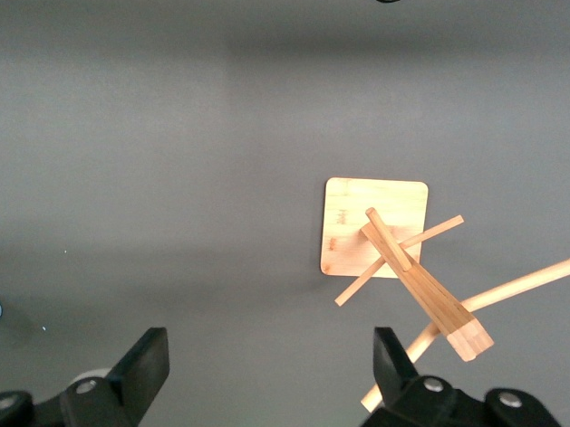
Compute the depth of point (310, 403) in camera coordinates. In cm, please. 63.6 cm
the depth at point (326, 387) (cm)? 63.0 cm
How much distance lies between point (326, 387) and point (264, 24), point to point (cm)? 61.9 cm
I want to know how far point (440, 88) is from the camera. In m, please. 0.536 m
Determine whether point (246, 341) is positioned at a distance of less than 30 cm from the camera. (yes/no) no
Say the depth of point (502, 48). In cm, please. 52.4 cm
